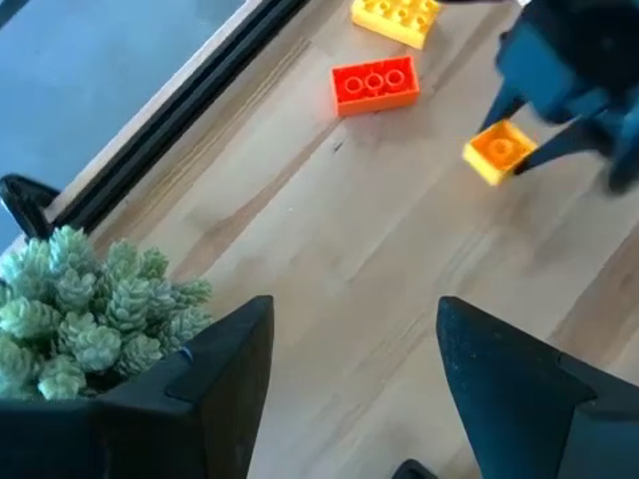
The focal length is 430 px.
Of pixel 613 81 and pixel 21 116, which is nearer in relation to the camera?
pixel 613 81

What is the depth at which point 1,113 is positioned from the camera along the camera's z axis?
4.548 feet

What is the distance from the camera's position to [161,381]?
6.4 cm

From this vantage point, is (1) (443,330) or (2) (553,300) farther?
(2) (553,300)

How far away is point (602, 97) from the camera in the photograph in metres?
0.181

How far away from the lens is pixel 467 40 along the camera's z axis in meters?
0.357

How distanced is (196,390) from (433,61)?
358mm

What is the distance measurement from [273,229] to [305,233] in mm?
26

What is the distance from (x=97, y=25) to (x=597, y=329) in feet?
5.409

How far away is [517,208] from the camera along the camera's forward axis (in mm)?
327

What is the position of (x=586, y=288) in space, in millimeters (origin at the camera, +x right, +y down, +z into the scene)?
(196, 36, 311)

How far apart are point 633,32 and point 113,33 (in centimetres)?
158.2

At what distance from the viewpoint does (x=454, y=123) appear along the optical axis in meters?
0.345

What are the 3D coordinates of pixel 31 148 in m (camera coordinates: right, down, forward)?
(-0.905, -0.286, 1.354)

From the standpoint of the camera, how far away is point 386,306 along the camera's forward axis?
1.057 ft

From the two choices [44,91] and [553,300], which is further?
[44,91]

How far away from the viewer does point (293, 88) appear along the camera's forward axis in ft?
1.188

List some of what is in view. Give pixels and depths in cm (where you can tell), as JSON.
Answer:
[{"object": "green spiky plant", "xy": [69, 313], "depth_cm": 21.5}, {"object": "yellow block", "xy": [397, 16]}, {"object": "red block", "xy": [376, 84], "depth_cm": 34.0}]
